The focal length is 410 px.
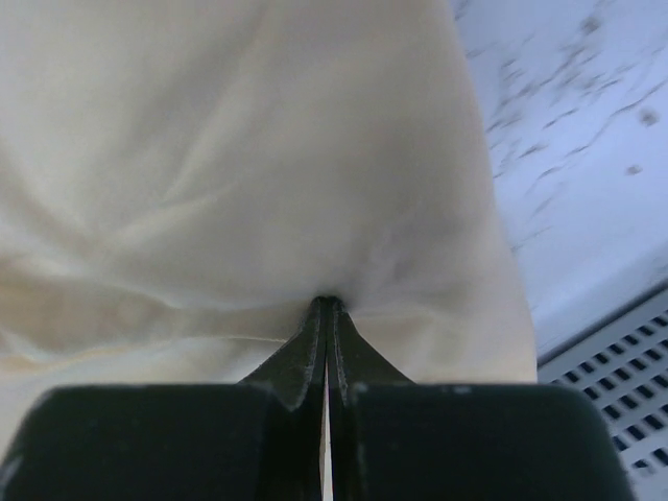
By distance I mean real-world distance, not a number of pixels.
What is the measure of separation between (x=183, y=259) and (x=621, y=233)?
205 mm

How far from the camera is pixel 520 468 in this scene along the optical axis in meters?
0.030

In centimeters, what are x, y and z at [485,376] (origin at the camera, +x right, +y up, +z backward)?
(6.6, -5.3, -17.3)

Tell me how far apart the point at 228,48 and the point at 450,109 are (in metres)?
0.061

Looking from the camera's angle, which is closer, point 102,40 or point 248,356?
point 102,40

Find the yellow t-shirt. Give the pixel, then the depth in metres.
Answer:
(239, 157), 0.116 metres

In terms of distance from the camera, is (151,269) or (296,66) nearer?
(296,66)

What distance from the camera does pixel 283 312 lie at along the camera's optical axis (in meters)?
0.147

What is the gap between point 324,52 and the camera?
10.4cm

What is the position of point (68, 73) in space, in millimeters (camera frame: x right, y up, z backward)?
(-66, 45, -101)

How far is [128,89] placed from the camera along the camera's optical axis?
4.13 inches

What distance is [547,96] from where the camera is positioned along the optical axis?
0.131 meters

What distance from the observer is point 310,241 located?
0.132 m

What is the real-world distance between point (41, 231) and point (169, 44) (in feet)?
0.222

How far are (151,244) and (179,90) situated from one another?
0.156 feet

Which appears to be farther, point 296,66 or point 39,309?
point 39,309

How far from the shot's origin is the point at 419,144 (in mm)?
119

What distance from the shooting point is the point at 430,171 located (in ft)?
0.402
